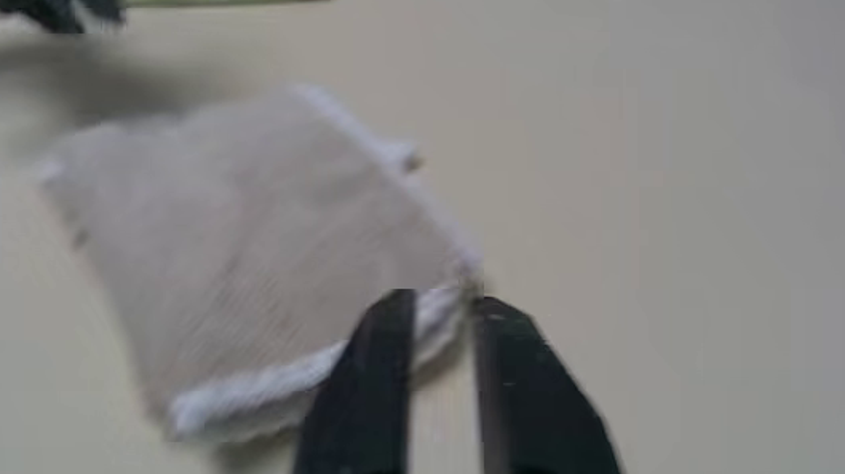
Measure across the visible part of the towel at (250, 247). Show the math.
True span ≈ 14.4 cm
Endpoints: (117, 309), (409, 175)
Span in the image = sqrt((409 - 117)^2 + (309 - 175)^2) = 321 px
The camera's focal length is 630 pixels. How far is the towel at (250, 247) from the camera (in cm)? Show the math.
Distance = focal length * true span / span in the image = 630 * 14.4 / 321 = 28.3 cm
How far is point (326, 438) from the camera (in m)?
0.09
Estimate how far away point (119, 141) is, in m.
0.32
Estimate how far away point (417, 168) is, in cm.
33.2
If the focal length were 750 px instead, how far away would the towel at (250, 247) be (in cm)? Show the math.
Distance = focal length * true span / span in the image = 750 * 14.4 / 321 = 33.6 cm
